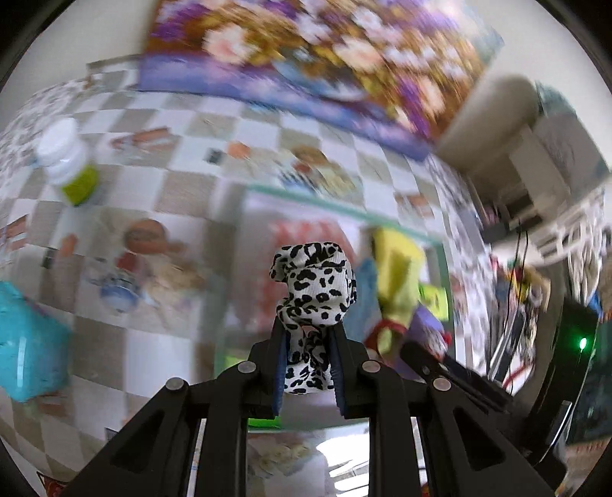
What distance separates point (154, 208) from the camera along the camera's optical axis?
211mm

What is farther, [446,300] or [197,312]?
[446,300]

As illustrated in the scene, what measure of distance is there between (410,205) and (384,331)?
0.234 meters

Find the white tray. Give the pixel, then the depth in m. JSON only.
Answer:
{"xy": [255, 220], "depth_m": 0.246}

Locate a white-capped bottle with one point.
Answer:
(69, 161)

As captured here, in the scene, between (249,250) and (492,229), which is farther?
(492,229)

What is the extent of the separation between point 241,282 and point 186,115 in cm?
26.7

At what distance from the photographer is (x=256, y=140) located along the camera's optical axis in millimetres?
290

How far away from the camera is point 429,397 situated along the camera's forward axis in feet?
0.202

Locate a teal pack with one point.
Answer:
(27, 344)

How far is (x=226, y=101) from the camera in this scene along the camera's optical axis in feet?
0.982

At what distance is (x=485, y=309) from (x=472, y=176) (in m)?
0.420

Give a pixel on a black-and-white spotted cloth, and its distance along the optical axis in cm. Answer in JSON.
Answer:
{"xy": [312, 283], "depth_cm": 10.7}

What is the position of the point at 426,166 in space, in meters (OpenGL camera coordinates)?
(0.273, 0.217, -0.444)

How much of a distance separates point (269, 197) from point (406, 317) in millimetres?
199

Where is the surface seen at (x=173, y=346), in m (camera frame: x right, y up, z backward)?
(-0.119, -0.076, -0.180)

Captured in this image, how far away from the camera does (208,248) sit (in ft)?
0.727

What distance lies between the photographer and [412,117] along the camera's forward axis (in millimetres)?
349

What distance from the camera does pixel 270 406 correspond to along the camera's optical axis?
0.064 m

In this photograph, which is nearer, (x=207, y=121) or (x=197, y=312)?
(x=197, y=312)

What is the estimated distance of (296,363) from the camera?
0.340ft
